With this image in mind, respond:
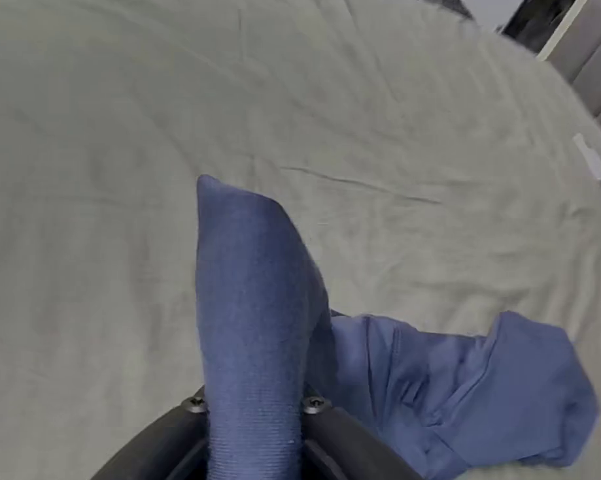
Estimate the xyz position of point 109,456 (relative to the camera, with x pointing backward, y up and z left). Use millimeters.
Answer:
(-177, -131, 109)

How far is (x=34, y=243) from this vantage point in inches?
8.72

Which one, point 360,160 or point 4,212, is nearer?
point 4,212

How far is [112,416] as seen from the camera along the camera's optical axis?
0.625 feet

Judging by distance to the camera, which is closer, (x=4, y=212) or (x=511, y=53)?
(x=4, y=212)

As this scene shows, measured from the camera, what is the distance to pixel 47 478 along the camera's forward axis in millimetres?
155

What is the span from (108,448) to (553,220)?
1.964 ft

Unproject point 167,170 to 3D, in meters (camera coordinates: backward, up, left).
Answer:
(-0.293, 0.058, 0.110)

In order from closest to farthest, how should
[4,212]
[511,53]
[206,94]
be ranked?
[4,212]
[206,94]
[511,53]

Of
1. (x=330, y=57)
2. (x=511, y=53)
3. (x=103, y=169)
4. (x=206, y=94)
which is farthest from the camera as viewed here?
(x=511, y=53)

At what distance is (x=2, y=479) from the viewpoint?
5.58 inches

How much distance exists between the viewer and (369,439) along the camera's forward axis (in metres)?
0.08

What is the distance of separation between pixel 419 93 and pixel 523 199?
8.59 inches

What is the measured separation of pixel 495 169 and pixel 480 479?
0.40 meters

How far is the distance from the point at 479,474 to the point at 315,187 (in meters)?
0.29

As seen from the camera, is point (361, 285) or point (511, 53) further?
point (511, 53)

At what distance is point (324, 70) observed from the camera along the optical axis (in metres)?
0.46

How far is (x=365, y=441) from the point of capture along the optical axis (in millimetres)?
77

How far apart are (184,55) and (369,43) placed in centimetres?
32.8

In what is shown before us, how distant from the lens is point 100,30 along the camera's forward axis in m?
0.36

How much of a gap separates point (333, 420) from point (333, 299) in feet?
0.67

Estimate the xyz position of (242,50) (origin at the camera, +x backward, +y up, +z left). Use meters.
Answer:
(-0.424, 0.238, 0.068)

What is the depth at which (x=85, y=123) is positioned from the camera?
29.0 centimetres
